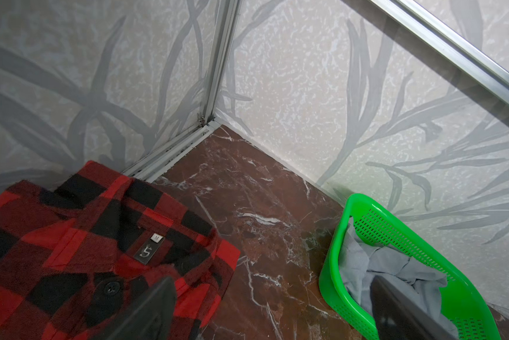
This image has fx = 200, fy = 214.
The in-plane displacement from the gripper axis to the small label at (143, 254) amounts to 15.1 centimeters left and 9.5 centimeters down.
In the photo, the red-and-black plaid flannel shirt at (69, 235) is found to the left of the gripper.
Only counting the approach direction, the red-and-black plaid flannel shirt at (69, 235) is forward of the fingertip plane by 9.7 centimeters.
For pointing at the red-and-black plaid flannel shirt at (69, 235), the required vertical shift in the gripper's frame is down.
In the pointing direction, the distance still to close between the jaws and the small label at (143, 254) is 11.0 centimeters.
